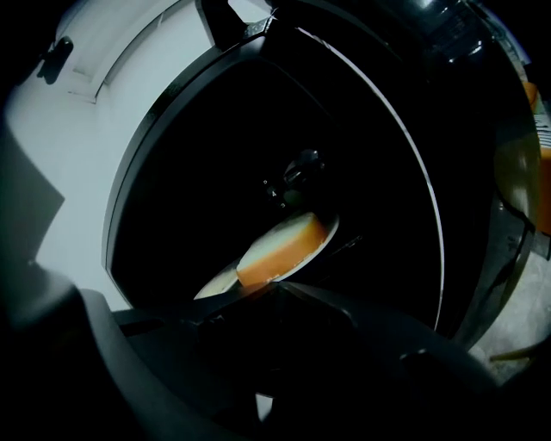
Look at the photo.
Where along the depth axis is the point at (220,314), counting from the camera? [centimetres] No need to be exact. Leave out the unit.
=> 5
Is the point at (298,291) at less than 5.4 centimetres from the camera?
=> Nope.
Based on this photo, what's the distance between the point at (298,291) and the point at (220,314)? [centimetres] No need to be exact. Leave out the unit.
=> 5
